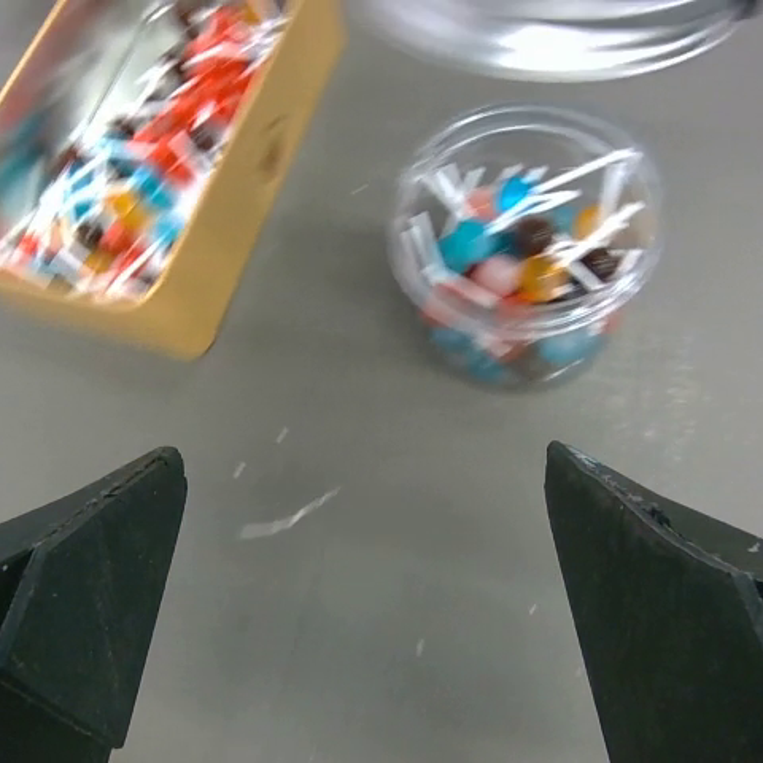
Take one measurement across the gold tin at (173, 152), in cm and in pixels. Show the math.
True size ≈ 12.7 cm
Edge pixels: (8, 80), (274, 196)
Apparent size = √((274 - 8)² + (196 - 80)²) = 290 px
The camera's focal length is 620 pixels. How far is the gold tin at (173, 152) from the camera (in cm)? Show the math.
Distance = focal length × true size / apparent size = 620 × 12.7 / 290 = 27.2 cm
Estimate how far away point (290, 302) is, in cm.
26.4
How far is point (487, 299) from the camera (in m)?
0.203
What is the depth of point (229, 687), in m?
0.215
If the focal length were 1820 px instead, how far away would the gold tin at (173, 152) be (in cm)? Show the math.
Distance = focal length × true size / apparent size = 1820 × 12.7 / 290 = 79.7 cm
